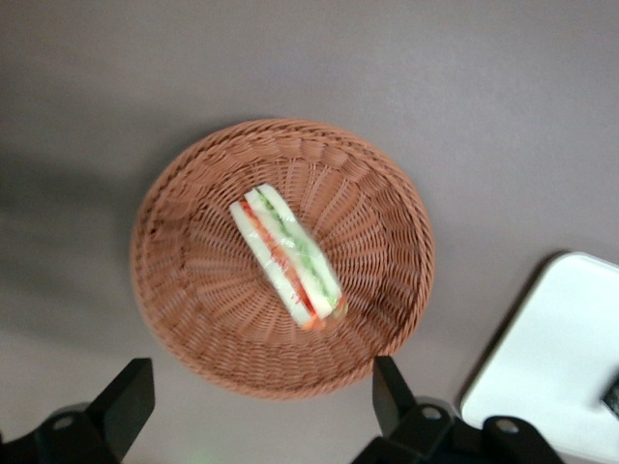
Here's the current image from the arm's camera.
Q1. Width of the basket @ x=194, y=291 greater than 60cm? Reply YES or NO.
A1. NO

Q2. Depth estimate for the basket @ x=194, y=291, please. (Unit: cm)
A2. 41.1cm

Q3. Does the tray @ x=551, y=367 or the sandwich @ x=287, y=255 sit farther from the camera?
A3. the tray

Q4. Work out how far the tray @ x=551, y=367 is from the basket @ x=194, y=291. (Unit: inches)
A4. 18.1in

